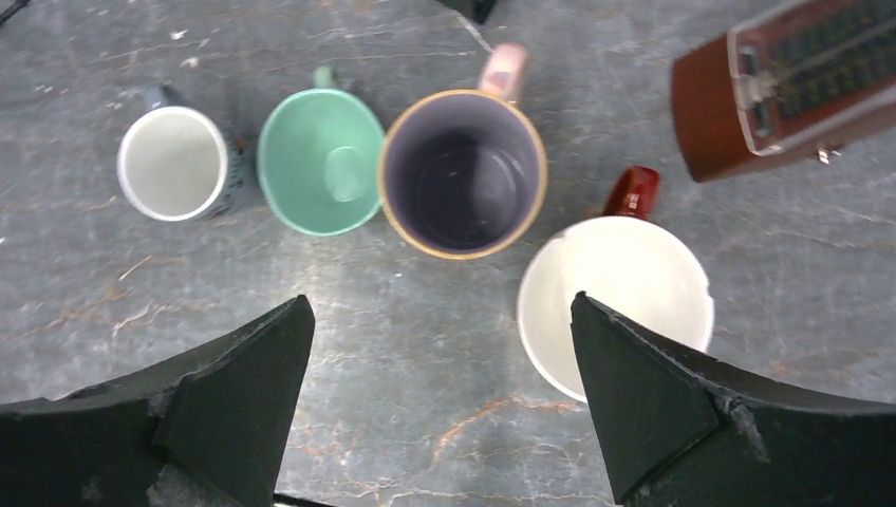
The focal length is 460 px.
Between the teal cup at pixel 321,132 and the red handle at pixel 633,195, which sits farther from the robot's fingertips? The teal cup.
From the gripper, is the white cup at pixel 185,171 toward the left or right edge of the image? Left.
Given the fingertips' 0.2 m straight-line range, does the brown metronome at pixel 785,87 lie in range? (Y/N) N.
